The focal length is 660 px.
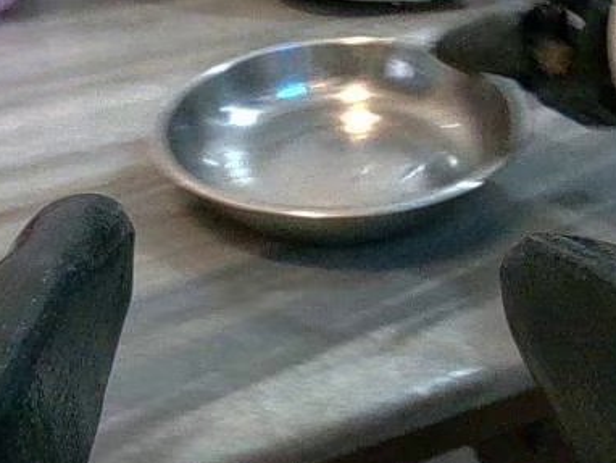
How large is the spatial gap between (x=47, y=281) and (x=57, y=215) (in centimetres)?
2.0

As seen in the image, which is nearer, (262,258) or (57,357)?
(57,357)

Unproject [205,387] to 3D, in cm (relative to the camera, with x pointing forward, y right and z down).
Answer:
(18.6, -2.9, 4.4)

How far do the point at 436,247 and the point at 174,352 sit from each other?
10.4 cm

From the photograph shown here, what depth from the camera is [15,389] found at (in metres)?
0.060

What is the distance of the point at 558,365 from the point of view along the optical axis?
0.300 ft

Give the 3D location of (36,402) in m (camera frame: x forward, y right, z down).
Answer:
(0.064, -0.027, 0.017)

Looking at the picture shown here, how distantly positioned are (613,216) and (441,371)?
11.7cm

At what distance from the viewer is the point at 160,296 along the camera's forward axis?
0.719 ft

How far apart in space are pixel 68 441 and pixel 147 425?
0.342 ft

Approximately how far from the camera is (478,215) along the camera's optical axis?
26.4 centimetres

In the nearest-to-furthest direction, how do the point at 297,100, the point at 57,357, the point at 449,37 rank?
the point at 57,357
the point at 449,37
the point at 297,100

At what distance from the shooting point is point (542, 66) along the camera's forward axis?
0.262 meters

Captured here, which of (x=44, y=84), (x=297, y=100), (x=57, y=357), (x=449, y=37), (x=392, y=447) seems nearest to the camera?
(x=57, y=357)

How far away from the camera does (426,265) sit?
236 millimetres

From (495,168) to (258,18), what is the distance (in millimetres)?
353

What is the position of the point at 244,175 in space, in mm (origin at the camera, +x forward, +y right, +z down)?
(289, -28, -25)

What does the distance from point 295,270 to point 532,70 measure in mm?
127

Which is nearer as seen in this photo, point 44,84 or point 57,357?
point 57,357

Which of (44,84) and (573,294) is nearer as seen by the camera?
(573,294)

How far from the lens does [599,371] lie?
0.268 ft

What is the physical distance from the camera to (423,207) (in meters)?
0.232

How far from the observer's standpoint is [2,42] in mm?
481
